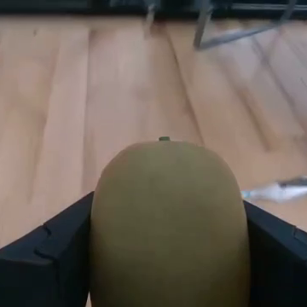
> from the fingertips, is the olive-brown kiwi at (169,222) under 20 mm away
no
